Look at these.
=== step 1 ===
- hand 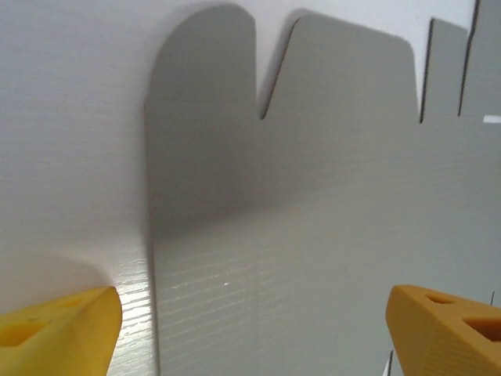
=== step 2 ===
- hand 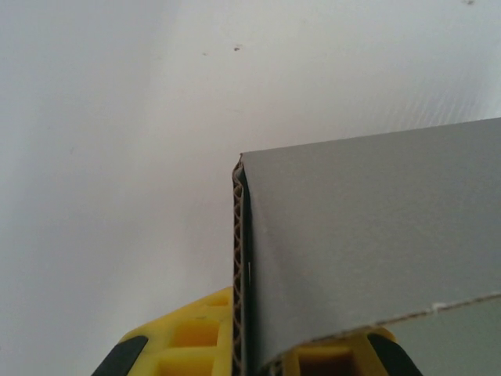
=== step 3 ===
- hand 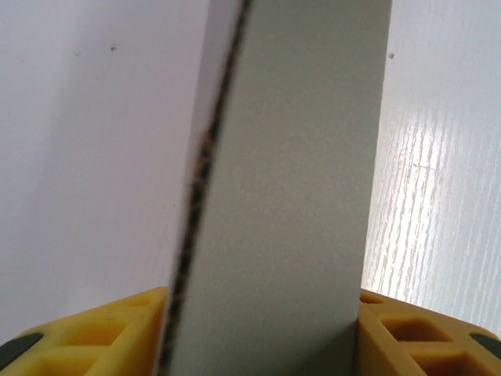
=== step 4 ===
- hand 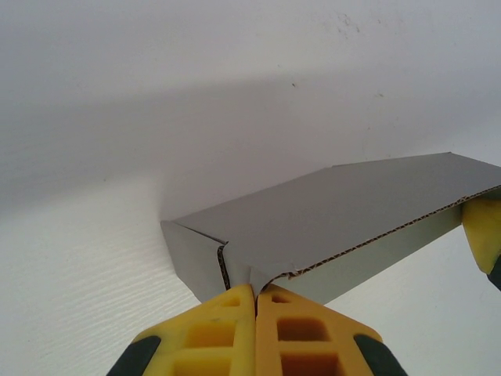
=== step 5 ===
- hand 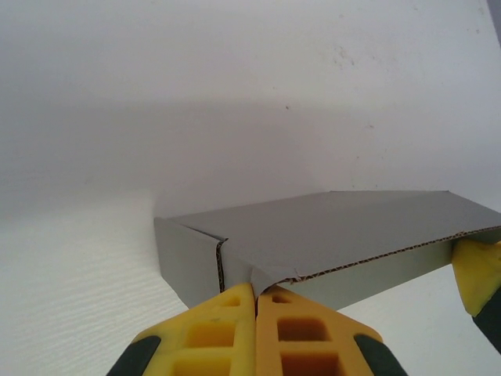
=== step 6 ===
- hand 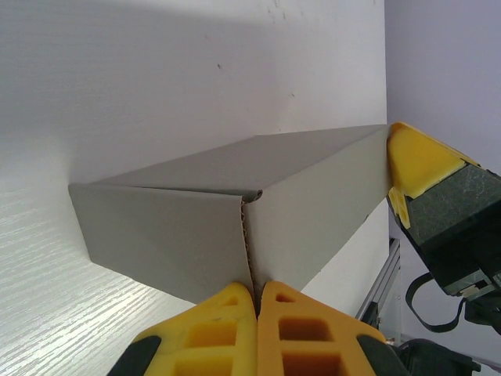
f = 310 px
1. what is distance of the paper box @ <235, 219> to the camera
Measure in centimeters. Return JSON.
{"value_cm": 8}
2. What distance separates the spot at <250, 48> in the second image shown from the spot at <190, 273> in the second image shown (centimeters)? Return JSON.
{"value_cm": 14}
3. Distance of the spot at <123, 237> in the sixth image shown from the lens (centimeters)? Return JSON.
{"value_cm": 12}
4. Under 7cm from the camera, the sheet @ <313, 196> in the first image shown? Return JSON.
{"value": false}
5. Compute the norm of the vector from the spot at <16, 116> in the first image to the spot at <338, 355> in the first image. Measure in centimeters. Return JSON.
{"value_cm": 17}
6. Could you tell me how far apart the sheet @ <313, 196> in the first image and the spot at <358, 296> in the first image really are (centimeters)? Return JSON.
{"value_cm": 7}
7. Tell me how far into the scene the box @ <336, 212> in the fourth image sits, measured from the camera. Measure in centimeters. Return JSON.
{"value_cm": 14}
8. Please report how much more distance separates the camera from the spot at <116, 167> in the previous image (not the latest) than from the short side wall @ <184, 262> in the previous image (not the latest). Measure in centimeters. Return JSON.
{"value_cm": 4}
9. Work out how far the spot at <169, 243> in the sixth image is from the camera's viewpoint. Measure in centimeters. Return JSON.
{"value_cm": 11}
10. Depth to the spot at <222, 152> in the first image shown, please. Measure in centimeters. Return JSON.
{"value_cm": 10}
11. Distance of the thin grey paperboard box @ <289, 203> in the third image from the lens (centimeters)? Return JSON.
{"value_cm": 7}
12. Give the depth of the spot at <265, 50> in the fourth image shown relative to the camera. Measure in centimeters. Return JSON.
{"value_cm": 26}
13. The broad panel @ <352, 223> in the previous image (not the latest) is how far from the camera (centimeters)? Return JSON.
{"value_cm": 15}
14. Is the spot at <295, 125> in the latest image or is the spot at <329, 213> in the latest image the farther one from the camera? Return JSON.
{"value": "spot at <295, 125> in the latest image"}
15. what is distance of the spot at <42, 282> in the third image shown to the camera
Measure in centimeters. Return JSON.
{"value_cm": 17}
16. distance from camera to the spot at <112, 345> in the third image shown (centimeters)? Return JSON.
{"value_cm": 6}
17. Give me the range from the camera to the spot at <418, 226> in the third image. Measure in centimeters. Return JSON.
{"value_cm": 17}
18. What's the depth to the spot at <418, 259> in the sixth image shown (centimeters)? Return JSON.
{"value_cm": 69}
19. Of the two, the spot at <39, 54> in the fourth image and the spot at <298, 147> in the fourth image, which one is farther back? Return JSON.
{"value": "spot at <298, 147> in the fourth image"}
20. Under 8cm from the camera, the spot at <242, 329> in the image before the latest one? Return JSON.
{"value": true}
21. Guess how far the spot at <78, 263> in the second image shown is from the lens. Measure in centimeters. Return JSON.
{"value_cm": 21}
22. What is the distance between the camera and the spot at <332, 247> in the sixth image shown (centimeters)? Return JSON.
{"value_cm": 13}
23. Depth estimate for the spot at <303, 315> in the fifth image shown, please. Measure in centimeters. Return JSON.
{"value_cm": 7}
